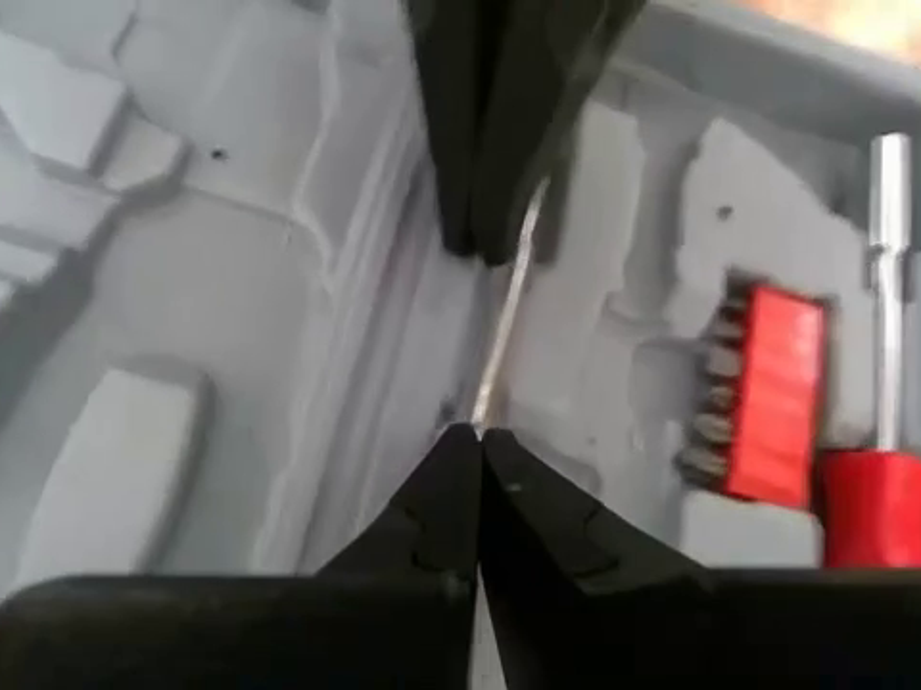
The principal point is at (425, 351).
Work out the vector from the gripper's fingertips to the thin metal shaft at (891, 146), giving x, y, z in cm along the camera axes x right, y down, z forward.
(11.5, -7.4, 5.5)
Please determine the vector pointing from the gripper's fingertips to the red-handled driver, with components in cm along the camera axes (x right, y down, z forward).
(9.2, 1.1, 2.8)
